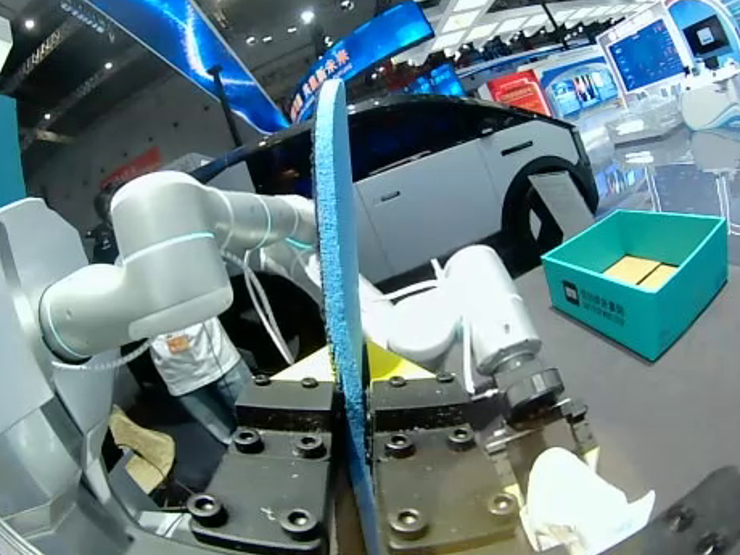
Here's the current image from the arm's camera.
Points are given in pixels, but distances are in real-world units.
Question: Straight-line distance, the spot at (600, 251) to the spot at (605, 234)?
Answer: 5 centimetres

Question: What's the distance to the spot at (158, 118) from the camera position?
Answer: 504 centimetres

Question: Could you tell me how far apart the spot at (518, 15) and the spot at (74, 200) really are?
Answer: 1054 centimetres

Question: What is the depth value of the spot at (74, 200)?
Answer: 478 centimetres

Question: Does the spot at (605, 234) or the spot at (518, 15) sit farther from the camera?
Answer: the spot at (518, 15)

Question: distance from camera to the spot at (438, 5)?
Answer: 545 centimetres

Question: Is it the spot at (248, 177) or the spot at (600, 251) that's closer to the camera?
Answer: the spot at (600, 251)

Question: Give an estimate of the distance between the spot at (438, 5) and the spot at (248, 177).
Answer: 622 centimetres

